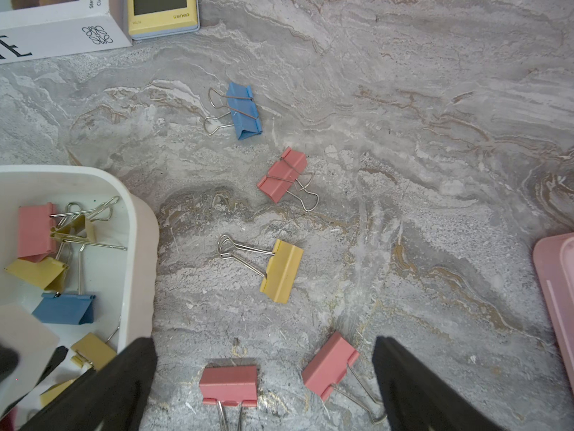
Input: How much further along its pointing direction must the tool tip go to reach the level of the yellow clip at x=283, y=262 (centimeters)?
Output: 11.8 cm.
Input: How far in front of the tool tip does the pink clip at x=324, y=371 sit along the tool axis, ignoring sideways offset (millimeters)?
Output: 71 mm.
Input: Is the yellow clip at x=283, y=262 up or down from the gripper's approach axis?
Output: Down.
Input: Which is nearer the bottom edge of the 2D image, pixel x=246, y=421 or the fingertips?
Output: Pixel x=246, y=421.
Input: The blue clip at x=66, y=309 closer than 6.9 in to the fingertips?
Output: Nope.
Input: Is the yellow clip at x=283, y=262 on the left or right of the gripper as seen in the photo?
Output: Right.
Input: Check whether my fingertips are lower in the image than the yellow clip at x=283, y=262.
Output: Yep.
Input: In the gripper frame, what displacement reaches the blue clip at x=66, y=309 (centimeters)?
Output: Left 19.4 cm, down 9.4 cm and forward 10.5 cm.
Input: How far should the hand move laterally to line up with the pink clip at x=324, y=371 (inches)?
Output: Right 2.0 in.
